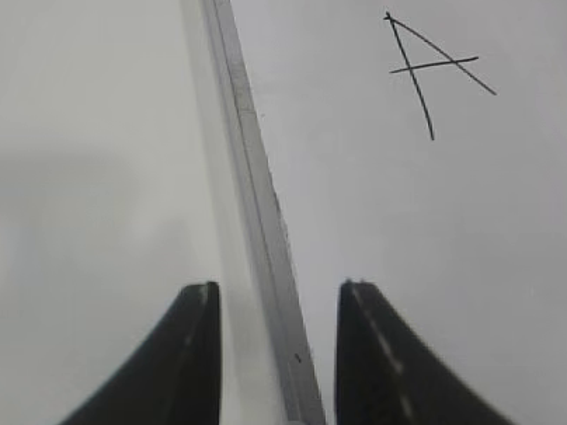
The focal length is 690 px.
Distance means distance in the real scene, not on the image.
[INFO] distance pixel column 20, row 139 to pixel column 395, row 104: 0.23 m
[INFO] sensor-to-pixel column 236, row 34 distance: 0.46 m
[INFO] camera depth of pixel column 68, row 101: 0.43 m
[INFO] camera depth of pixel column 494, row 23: 0.46 m
